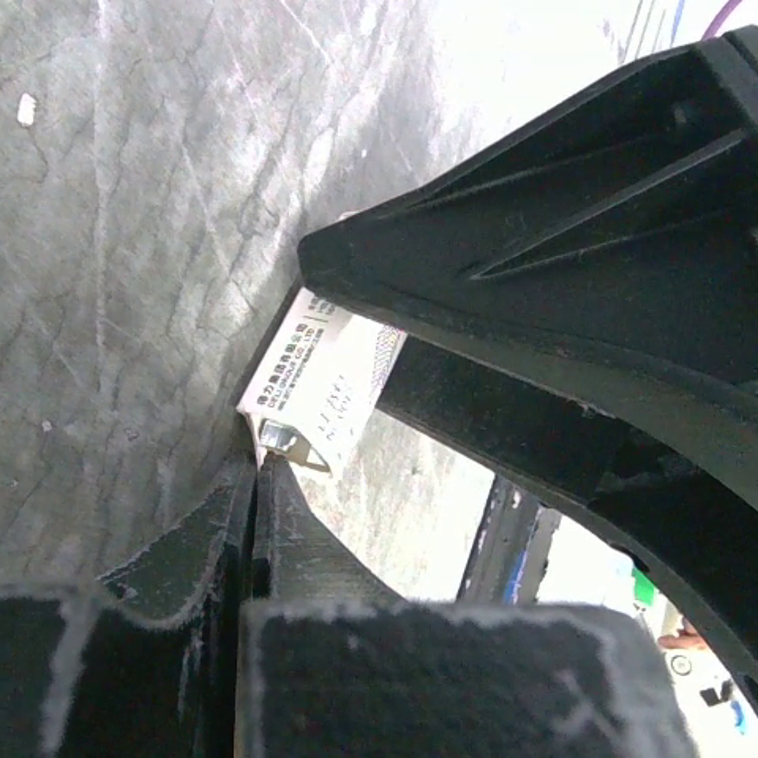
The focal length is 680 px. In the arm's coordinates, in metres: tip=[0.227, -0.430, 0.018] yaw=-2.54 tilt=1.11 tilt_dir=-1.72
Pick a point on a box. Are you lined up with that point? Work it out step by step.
Box: pixel (318, 371)
Going straight down, the gripper lands at: (261, 463)
Offset right in the picture: about 0.006 m
Offset up in the picture: about 0.020 m
Picture right, in the arm's axes = (cos(yaw), sin(yaw)) = (cos(-2.54), sin(-2.54)) = (-0.824, -0.566)
Picture up, in the arm's axes = (-sin(yaw), cos(yaw)) = (0.566, -0.824)
Move = offset right * picture right + offset up * picture up = 0.006 * (-0.824, -0.566) + 0.020 * (0.566, -0.824) = (0.006, -0.020) m
New position = tip + move = (0.227, -0.430) + (0.006, -0.020) = (0.233, -0.450) m
Length of the move = sqrt(0.006^2 + (-0.020)^2) = 0.021 m
Lined up (within 0.02 m)? 0.021 >= 0.02, so no
